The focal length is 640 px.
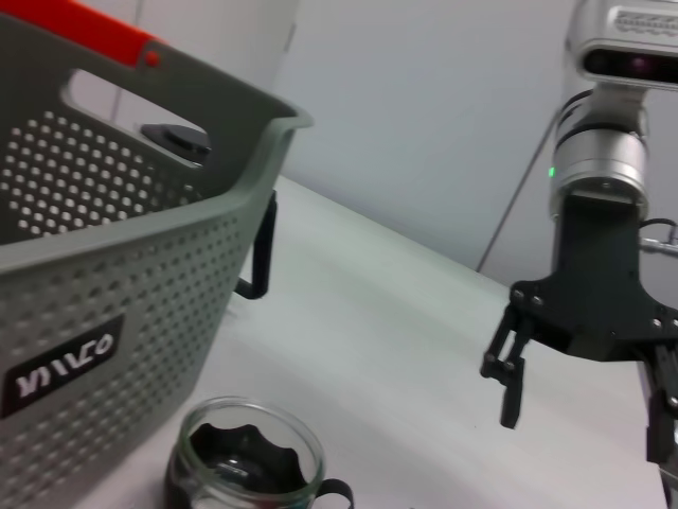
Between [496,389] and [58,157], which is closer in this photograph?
[58,157]

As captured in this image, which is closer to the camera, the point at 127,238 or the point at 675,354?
the point at 127,238

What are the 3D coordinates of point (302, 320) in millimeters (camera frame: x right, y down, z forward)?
(-26, 55, 574)

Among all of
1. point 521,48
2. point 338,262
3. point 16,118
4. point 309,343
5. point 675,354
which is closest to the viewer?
point 675,354

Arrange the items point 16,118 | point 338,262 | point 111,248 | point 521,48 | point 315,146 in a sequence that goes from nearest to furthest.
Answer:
1. point 111,248
2. point 16,118
3. point 338,262
4. point 521,48
5. point 315,146

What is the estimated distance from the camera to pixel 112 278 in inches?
9.25

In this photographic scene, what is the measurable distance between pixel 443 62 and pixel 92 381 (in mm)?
777

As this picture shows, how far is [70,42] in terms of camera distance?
1.363ft

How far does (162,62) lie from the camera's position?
402mm

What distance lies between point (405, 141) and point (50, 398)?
790 millimetres

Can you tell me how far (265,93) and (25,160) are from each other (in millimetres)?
183

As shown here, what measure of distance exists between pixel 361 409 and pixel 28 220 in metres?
0.272

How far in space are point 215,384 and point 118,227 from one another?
0.235 meters

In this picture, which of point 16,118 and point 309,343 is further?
point 309,343

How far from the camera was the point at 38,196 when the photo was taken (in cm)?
44.6

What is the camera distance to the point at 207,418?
356 millimetres

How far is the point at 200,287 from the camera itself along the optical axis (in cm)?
31.9

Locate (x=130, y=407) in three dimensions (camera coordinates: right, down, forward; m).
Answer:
(-0.095, 0.070, 0.305)

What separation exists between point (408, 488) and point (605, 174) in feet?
0.755

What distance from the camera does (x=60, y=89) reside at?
0.426 meters

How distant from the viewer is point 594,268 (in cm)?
36.6

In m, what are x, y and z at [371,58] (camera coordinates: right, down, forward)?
(0.057, -0.292, 0.946)

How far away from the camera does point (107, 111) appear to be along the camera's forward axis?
24.31 inches
